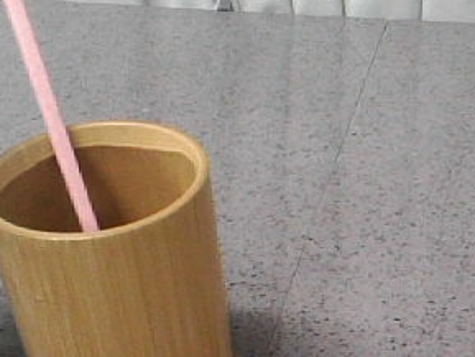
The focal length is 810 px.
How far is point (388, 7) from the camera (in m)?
0.734
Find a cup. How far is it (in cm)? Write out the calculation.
Location: (122, 318)
Edge pixels: (22, 333), (220, 274)
Size in the image = sqrt((220 - 22)^2 + (333 - 274)^2) = 207 px
Real size ≈ 7.5 cm
Distance from the camera = focal length * real size / size in the image = 810 * 7.5 / 207 = 29.3 cm
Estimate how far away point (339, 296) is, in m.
0.433
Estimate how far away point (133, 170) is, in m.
0.333
